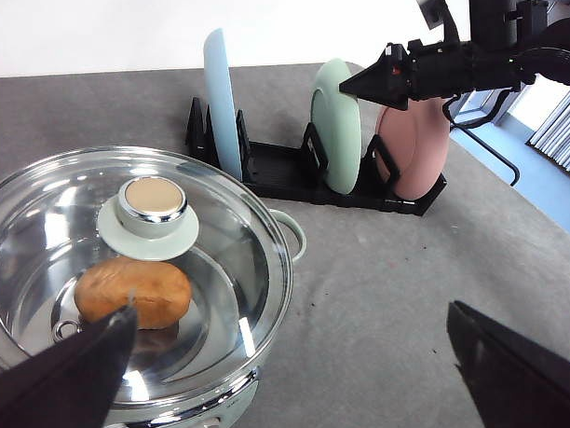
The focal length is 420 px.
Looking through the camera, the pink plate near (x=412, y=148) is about 62.3 cm away.
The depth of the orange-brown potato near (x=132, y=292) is 35.1 cm.
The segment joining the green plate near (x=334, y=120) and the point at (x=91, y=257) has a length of 34.2 cm.
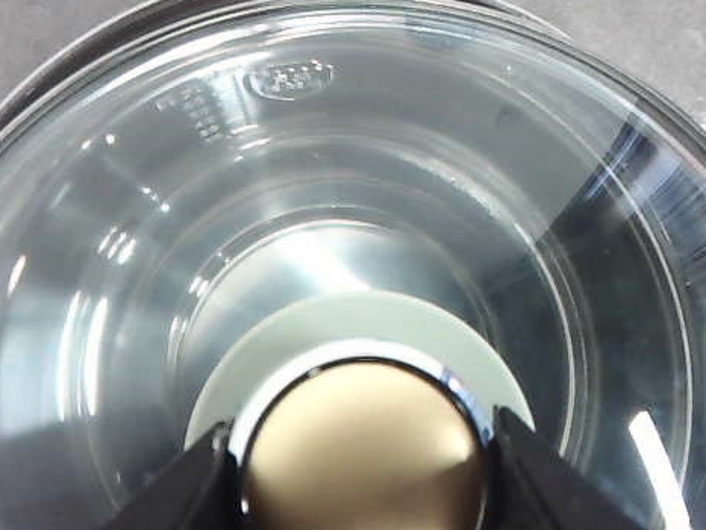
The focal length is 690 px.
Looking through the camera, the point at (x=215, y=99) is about 18.3 cm away.
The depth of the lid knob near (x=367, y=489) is 10.2 cm.
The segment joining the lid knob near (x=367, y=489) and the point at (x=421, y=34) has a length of 12.2 cm.
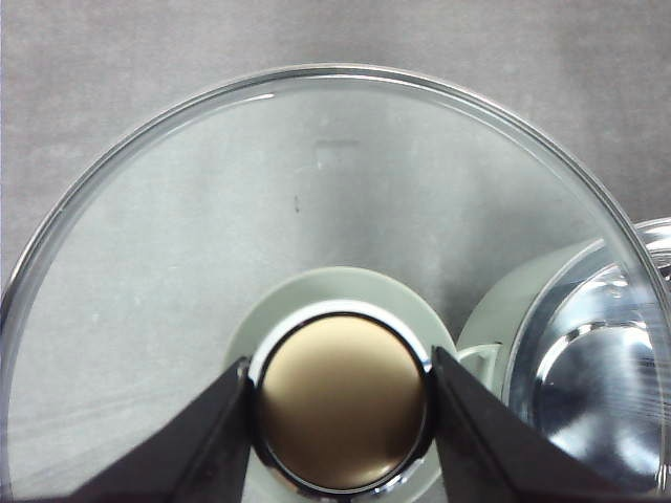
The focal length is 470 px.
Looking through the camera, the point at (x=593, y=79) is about 45.1 cm away.
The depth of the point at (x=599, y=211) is 18.0 cm.
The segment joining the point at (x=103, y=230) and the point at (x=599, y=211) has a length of 38.9 cm.
